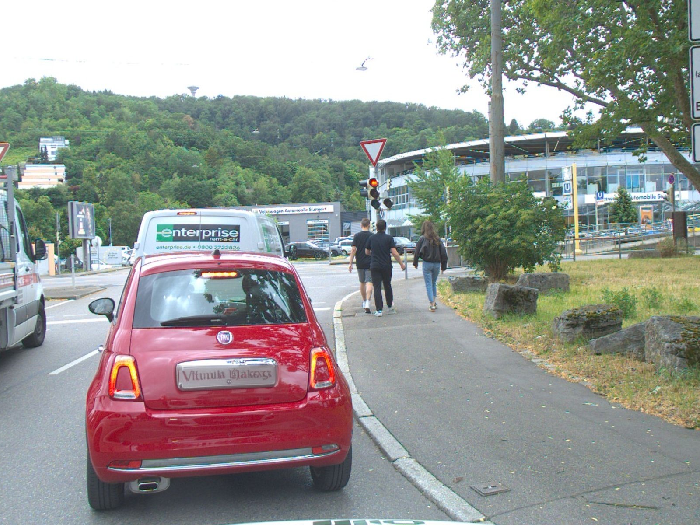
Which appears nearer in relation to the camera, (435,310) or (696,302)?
(696,302)

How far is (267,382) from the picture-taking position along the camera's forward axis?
4.05 m

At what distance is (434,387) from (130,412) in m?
4.00

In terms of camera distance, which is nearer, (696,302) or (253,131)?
(696,302)

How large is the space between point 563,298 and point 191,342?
10394 mm

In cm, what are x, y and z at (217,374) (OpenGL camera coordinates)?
(-75, -61, -400)

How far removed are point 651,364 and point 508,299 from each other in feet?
12.7

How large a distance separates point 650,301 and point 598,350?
467cm

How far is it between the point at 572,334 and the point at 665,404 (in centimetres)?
292

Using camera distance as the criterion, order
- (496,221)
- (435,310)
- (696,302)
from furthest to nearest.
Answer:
(496,221) > (435,310) > (696,302)

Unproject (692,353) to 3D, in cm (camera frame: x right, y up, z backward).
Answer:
(313, -79, -653)

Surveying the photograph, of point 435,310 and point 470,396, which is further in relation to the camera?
point 435,310

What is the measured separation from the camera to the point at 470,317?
12.1 meters

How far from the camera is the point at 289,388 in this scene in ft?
13.3

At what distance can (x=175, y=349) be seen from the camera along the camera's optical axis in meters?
4.04

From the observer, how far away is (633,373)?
7.12 metres

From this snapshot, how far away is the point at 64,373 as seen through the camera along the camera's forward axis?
8.74m

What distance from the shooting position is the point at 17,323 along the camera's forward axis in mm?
8811

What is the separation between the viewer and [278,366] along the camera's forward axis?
4135 millimetres

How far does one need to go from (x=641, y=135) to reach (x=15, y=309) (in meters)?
7.22

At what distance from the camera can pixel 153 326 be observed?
4.20 metres

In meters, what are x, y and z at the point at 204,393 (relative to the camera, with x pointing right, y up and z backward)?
(-0.81, -0.69, -3.91)

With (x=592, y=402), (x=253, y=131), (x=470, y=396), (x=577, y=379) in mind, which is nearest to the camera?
(x=592, y=402)
